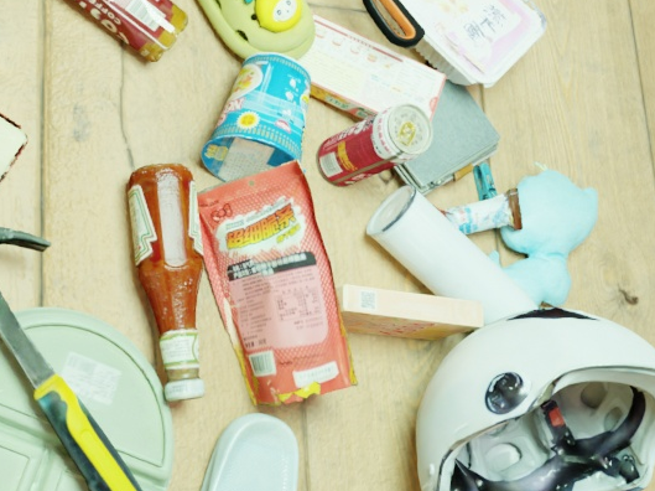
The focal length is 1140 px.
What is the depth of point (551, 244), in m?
1.198
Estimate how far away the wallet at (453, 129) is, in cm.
120.0
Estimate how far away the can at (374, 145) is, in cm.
109.9
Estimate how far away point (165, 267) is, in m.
0.973
